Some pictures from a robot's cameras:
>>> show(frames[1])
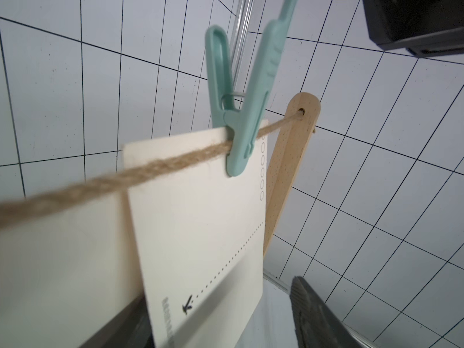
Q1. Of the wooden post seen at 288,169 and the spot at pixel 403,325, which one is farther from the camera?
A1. the spot at pixel 403,325

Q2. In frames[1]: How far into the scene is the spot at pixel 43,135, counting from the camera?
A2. roughly 26.4 centimetres

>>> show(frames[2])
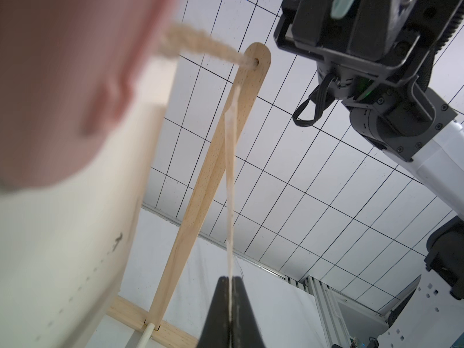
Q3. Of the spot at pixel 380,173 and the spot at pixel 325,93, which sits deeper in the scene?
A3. the spot at pixel 380,173

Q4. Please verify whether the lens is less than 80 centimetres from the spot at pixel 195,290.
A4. yes

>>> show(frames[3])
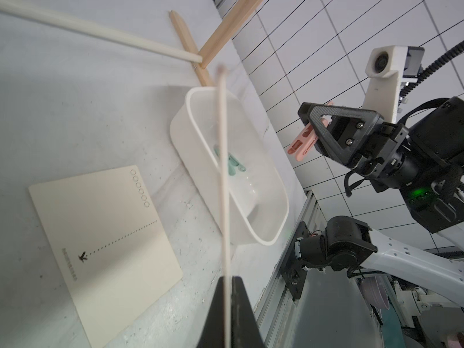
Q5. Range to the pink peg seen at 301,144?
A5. roughly 26.2 centimetres

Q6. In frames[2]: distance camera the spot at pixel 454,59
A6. roughly 43.2 centimetres

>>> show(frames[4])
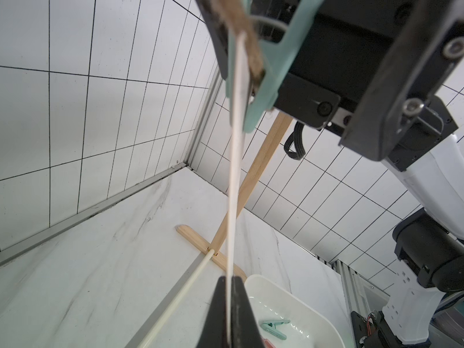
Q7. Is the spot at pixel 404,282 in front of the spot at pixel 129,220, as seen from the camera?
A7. yes

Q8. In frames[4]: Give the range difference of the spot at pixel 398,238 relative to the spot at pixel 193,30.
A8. roughly -12.4 centimetres

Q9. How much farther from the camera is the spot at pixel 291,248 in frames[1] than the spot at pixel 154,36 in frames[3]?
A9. 23.8 centimetres

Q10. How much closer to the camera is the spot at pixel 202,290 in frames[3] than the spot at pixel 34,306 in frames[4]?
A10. 3.9 centimetres

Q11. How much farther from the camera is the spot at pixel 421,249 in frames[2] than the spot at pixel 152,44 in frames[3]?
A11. 27.2 centimetres

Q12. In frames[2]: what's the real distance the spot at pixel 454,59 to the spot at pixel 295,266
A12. roughly 62.8 centimetres

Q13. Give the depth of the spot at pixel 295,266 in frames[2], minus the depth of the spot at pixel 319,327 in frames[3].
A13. 24.0 centimetres

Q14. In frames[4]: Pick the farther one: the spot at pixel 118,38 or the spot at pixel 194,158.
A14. the spot at pixel 194,158

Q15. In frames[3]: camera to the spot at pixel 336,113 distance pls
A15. roughly 23.6 centimetres

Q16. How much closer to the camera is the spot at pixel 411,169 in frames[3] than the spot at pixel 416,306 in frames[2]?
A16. 4.4 centimetres

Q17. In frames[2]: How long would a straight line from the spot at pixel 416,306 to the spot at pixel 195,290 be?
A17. roughly 40.7 centimetres

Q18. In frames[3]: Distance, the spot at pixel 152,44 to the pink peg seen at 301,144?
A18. roughly 27.6 centimetres

